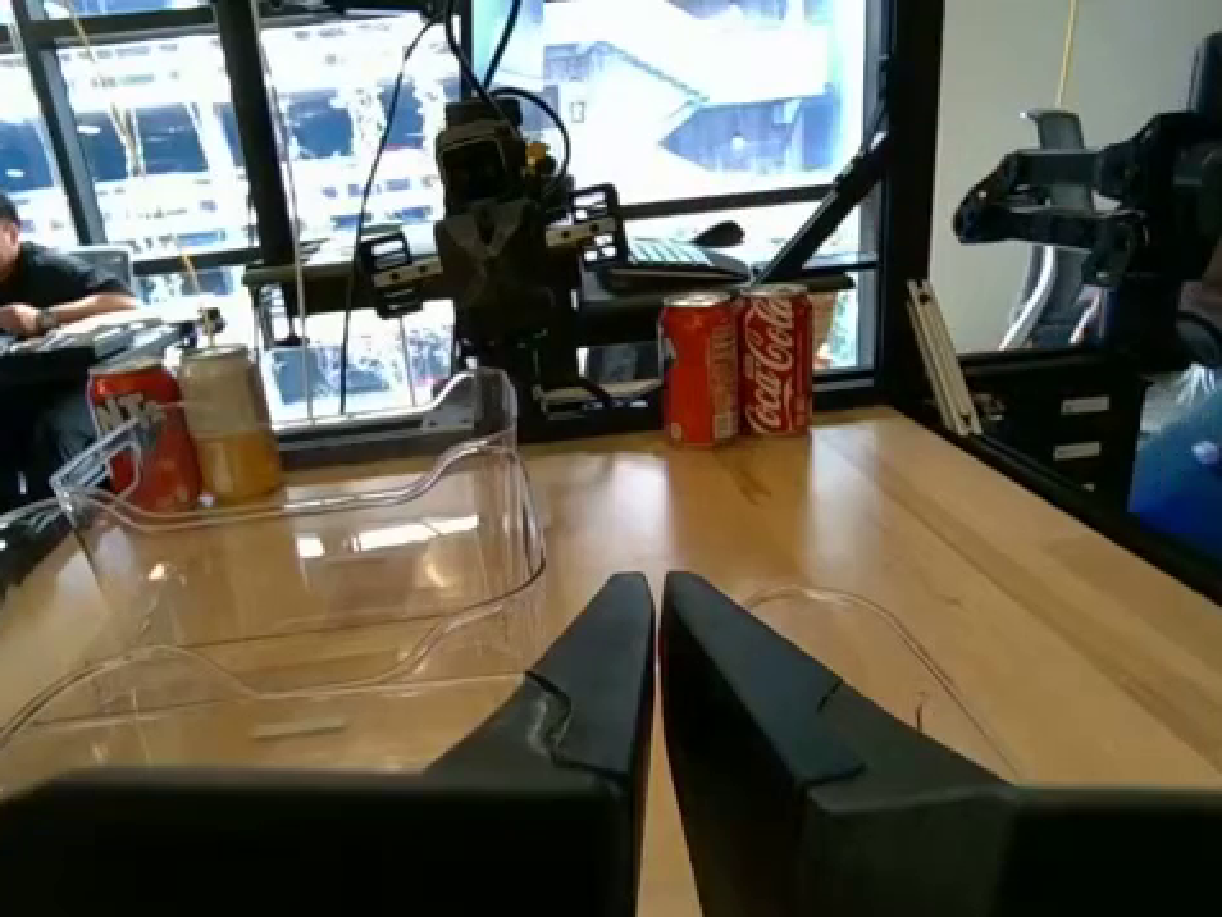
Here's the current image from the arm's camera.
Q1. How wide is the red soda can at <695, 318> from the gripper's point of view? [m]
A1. About 0.060 m across.

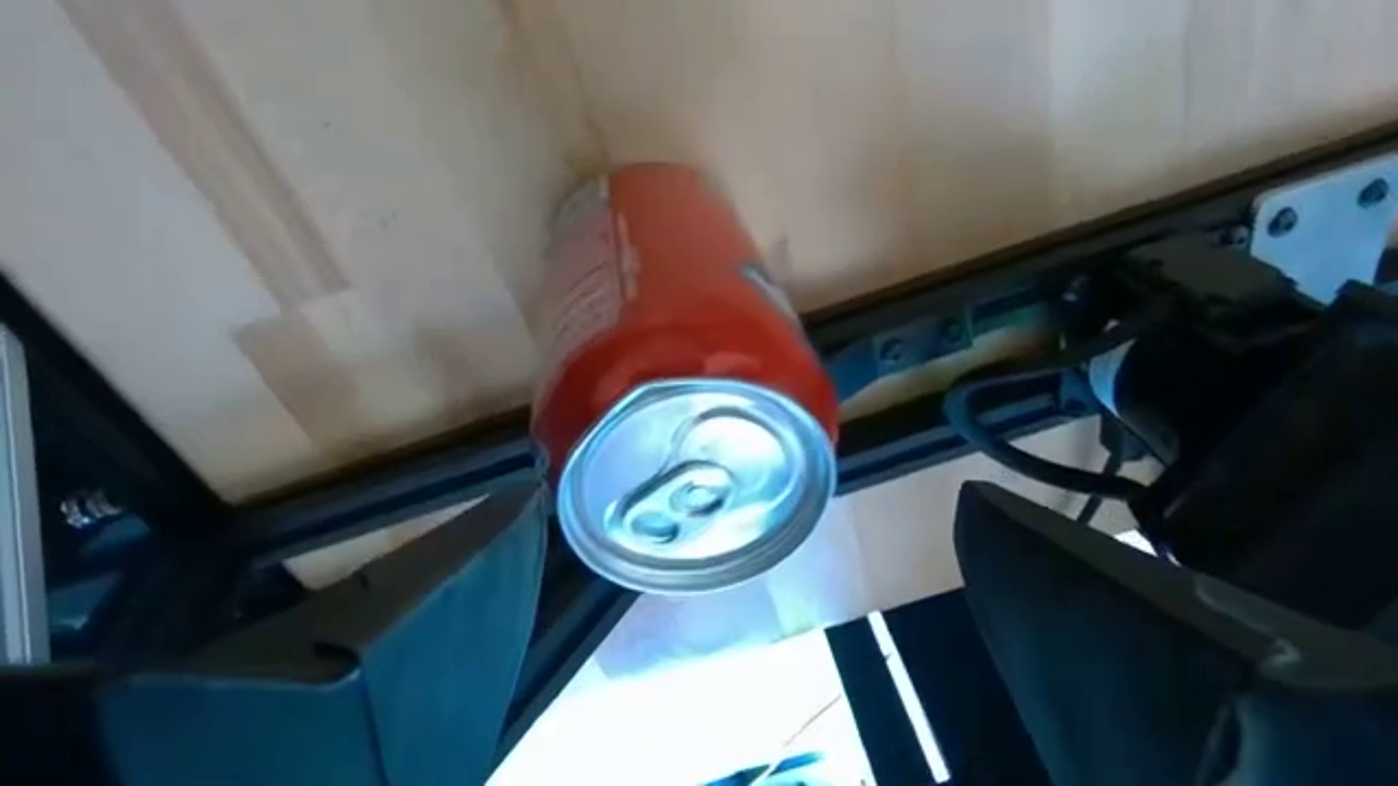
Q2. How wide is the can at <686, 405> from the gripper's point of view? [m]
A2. About 0.064 m across.

